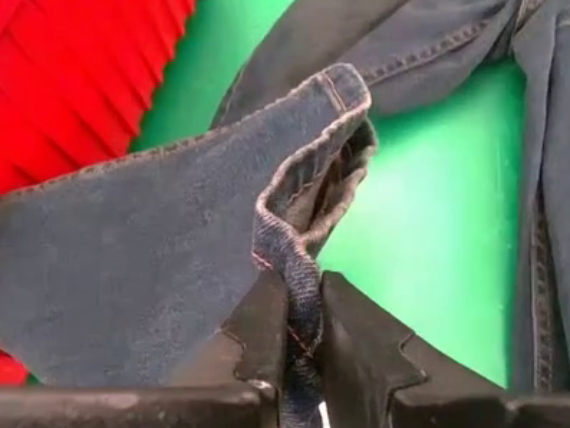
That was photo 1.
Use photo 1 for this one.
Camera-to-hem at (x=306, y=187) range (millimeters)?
110

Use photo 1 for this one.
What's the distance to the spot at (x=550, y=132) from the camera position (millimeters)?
360

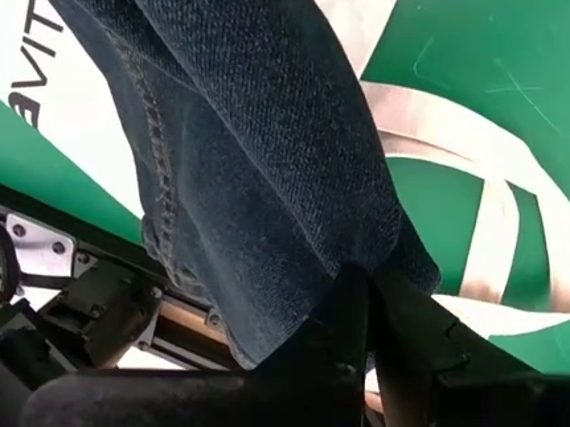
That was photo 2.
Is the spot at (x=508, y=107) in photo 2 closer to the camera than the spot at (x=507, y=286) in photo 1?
Yep.

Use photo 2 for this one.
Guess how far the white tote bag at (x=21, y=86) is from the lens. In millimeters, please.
274

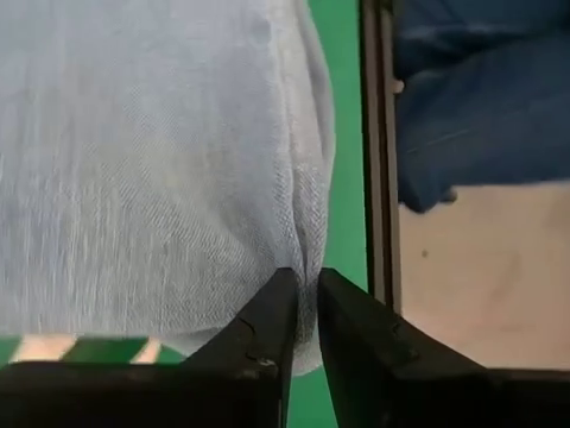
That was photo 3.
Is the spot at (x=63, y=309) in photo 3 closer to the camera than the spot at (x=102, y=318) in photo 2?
Yep.

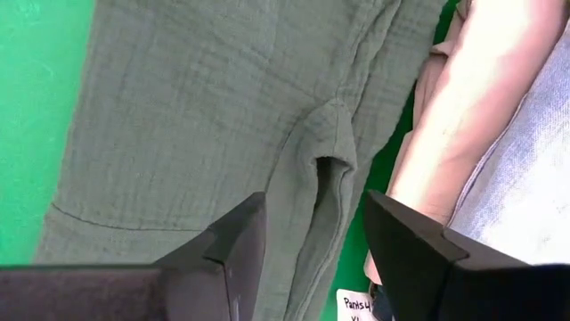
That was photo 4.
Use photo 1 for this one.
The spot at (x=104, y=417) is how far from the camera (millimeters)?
34

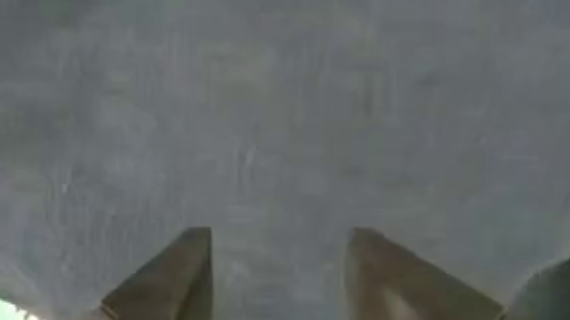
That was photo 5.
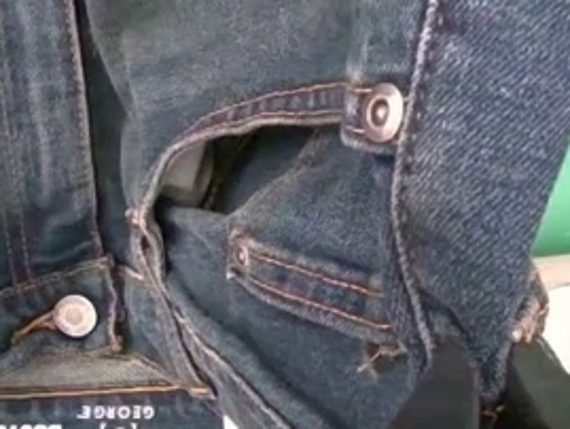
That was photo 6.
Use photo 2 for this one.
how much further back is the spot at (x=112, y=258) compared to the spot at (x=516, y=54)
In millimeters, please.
93

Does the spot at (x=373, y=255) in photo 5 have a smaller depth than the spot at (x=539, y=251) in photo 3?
Yep.

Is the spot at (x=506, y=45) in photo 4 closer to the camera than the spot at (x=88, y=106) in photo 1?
Yep.

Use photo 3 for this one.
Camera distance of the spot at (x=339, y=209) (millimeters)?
244

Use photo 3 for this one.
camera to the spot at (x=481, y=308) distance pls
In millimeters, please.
1302

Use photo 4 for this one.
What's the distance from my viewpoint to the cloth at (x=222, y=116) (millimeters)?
189

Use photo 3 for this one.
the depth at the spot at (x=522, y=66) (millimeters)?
516

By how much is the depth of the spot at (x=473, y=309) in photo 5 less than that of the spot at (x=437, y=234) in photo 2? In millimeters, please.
176

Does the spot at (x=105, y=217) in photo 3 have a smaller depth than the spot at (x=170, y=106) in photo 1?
Yep.

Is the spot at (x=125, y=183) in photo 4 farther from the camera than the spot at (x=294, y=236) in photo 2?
Yep.

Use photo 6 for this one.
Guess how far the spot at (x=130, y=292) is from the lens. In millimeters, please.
248

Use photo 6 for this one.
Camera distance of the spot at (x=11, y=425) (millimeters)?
254

